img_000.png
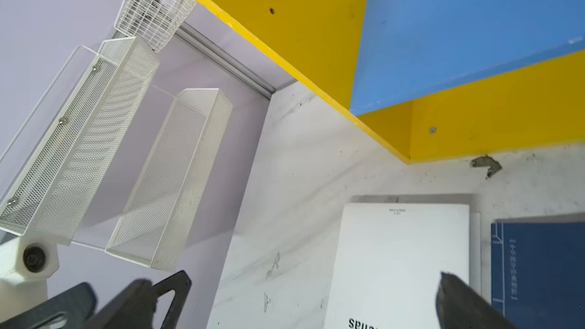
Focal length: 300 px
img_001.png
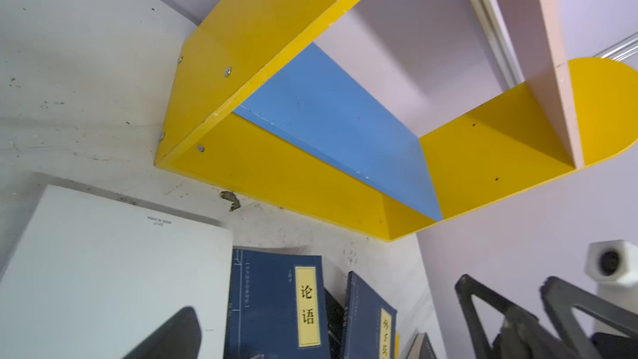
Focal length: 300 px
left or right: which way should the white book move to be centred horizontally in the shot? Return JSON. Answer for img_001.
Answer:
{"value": "right"}
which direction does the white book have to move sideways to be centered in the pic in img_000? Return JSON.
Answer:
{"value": "left"}
